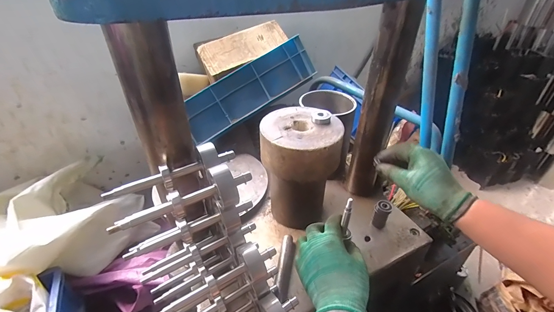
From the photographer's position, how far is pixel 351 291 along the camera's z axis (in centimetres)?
37.3

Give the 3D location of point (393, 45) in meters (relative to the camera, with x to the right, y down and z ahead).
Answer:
(0.195, -0.185, 0.466)

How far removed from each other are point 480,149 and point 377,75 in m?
1.166

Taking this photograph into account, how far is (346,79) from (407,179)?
0.603m

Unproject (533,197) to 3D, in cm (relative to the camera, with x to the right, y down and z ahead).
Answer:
(120.5, 19.4, 131.1)

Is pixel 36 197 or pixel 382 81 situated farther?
pixel 36 197

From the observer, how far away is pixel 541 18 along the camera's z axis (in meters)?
1.234

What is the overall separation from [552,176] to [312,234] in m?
1.536

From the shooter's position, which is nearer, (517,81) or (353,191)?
(353,191)

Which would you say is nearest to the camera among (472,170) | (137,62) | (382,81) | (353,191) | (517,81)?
(137,62)

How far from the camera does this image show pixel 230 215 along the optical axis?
0.354 metres

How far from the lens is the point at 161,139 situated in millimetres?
351

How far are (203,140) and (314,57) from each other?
25.39 inches

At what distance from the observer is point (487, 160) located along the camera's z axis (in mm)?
1333

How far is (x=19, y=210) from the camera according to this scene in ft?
2.207

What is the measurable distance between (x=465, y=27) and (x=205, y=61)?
0.571 m

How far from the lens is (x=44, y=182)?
28.75 inches

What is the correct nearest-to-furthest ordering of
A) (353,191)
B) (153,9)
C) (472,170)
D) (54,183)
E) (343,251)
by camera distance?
(153,9) → (343,251) → (353,191) → (54,183) → (472,170)

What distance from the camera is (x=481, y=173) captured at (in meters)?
1.393

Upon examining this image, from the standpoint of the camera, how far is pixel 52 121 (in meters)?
0.811

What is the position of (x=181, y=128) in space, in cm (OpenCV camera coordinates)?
(-12.4, -3.6, 36.4)

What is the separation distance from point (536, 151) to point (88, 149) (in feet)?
6.180

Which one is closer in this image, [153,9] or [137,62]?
[153,9]
